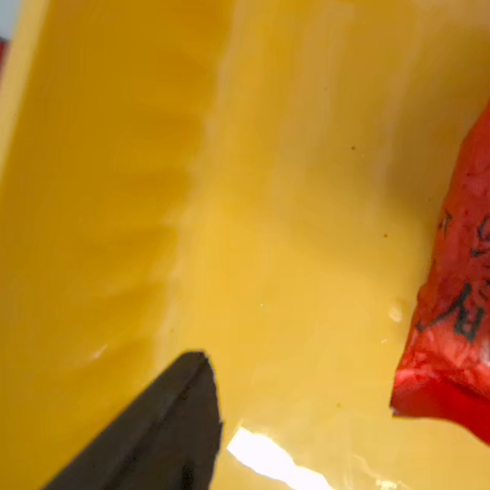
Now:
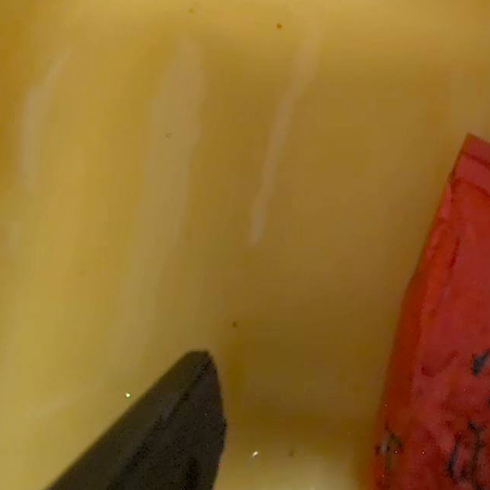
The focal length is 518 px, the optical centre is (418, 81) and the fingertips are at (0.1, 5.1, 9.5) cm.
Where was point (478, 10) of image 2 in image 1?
out of view
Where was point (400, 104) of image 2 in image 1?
[474, 8]
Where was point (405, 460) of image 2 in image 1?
[453, 225]
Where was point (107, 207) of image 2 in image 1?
[277, 65]
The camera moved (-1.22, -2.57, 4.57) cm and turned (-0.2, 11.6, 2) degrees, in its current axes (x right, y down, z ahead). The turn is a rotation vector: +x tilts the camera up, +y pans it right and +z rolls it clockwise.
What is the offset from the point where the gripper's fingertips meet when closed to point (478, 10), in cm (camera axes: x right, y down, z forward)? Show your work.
In image 1: out of view, so can't triangulate
Estimated depth ~ 11.3 cm
Right of the camera = (x - centre x) * depth / focal length = (478 - 418) * 11.3 / 518 = 1.3 cm
Down from the camera = (y - centre y) * depth / focal length = (10 - 81) * 11.3 / 518 = -1.5 cm
Offset = (right, down, depth) - fingertips = (1.3, -1.5, 11.3) - (0.1, 5.1, 9.5) = (1.2, -6.6, 1.8) cm
Is that point where the fingertips would close? no
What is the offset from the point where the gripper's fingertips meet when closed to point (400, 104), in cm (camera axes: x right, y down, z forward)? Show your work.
In image 1: (474, 8)
Lens distortion: small, but non-square pixels can throw off triangulation
Estimated depth ~ 11.3 cm
Right of the camera = (x - centre x) * depth / focal length = (400 - 418) * 11.3 / 518 = -0.4 cm
Down from the camera = (y - centre y) * depth / focal length = (104 - 81) * 11.3 / 518 = 0.5 cm
Offset = (right, down, depth) - fingertips = (-0.4, 0.5, 11.3) - (0.1, 5.1, 9.5) = (-0.5, -4.6, 1.8) cm
Is that point where the fingertips would close? no
